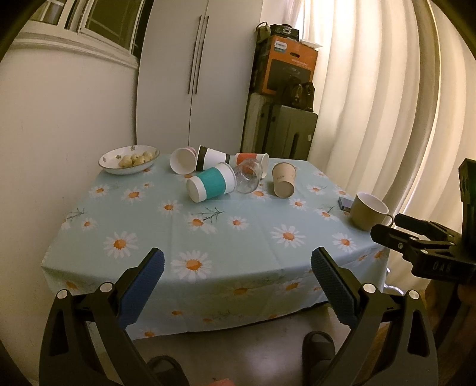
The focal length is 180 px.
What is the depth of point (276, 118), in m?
1.193
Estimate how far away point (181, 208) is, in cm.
36.6
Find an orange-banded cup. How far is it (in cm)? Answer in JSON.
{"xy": [251, 158], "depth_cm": 51.6}
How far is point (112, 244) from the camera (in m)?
0.251
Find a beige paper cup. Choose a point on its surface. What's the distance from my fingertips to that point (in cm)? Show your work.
Where the fingertips would meet: at (238, 246), depth ≈ 13.1 cm
Beige paper cup: at (283, 184), depth ≈ 44.0 cm
Forward = object depth − fingertip depth = 44.0 − 13.1 = 30.9 cm
Right of the fingertips ≈ 11.0 cm
Down from the fingertips ≈ -7.0 cm
Total distance = √(forward² + right² + down²) = √(30.9² + 11.0² + (-7.0)²) = 33.5 cm
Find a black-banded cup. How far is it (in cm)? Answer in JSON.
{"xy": [212, 157], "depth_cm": 50.0}
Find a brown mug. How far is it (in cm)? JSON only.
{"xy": [368, 211], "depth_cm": 34.8}
